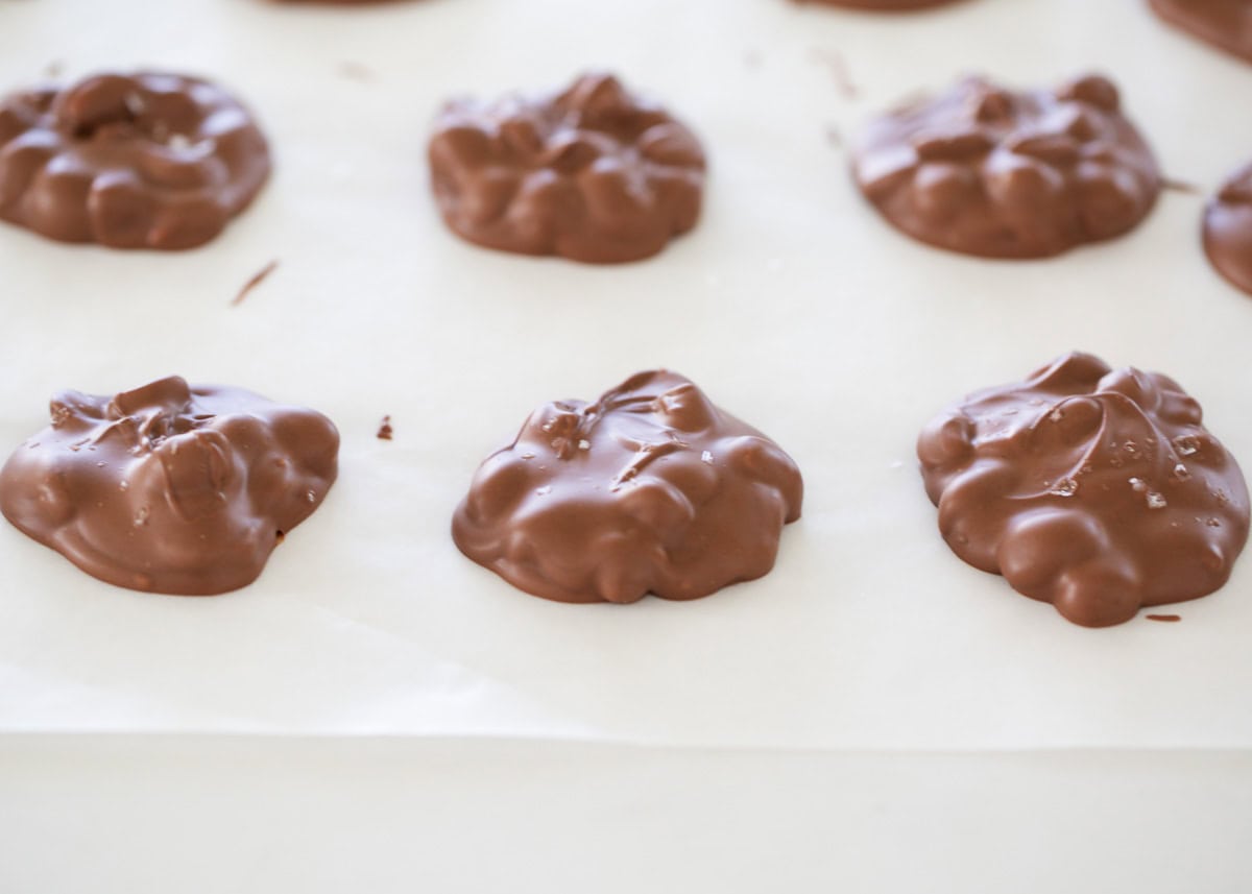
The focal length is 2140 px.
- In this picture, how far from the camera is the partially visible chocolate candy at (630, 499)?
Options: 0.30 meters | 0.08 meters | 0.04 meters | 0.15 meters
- 0.30 meters
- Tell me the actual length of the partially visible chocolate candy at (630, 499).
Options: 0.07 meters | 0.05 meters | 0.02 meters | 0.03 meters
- 0.05 meters
